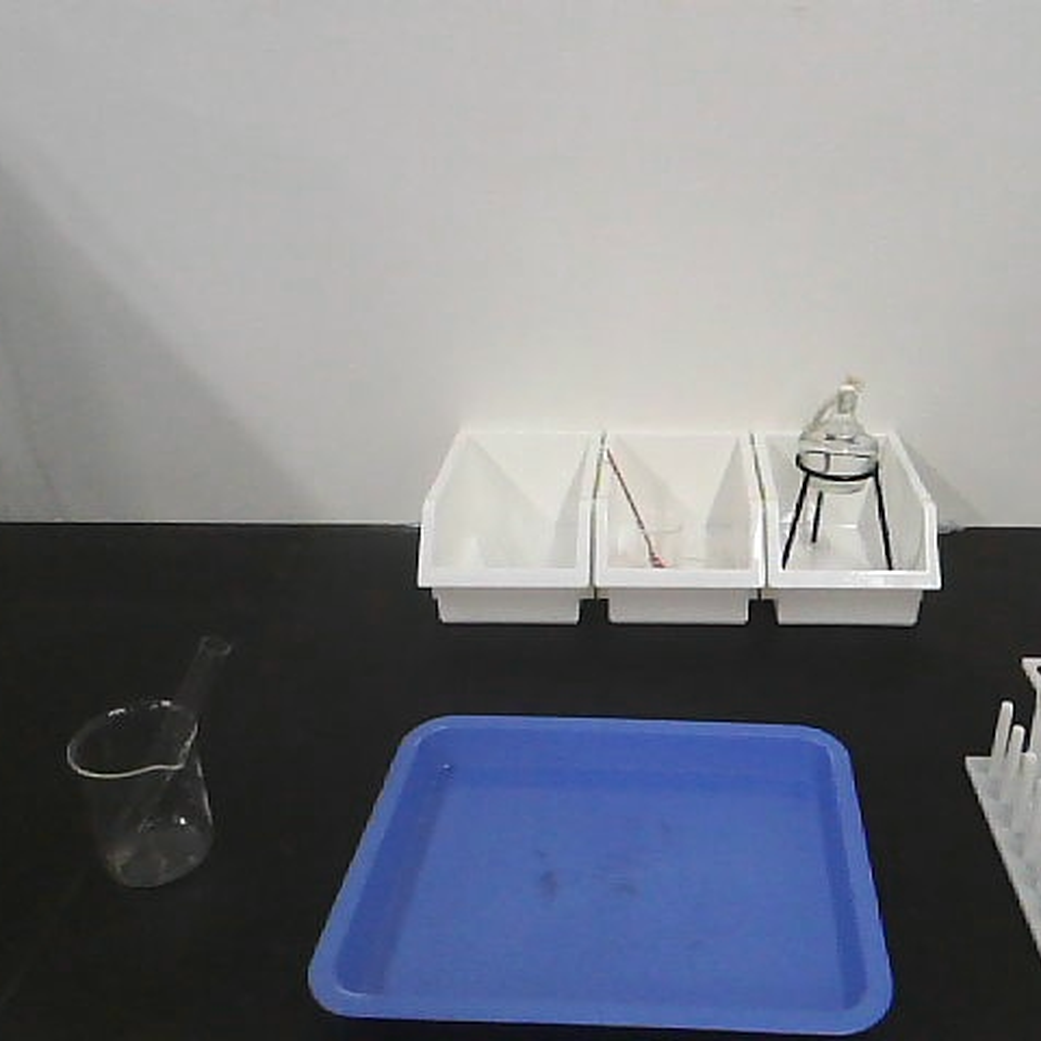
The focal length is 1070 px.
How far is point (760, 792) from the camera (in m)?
0.789
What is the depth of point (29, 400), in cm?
113.0
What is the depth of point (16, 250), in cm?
106.7
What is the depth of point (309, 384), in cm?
112.6
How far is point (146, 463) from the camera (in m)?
1.171
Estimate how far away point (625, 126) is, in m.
1.015
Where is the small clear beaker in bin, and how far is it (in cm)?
(643, 543), 111.4 cm
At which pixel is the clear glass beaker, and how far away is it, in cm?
(155, 812), 72.9 cm
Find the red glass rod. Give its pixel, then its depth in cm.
(638, 515), 114.4 cm
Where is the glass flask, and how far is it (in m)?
(840, 447), 1.018 m
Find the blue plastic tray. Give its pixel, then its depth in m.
(534, 864), 0.725 m
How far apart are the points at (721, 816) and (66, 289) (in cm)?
84.7
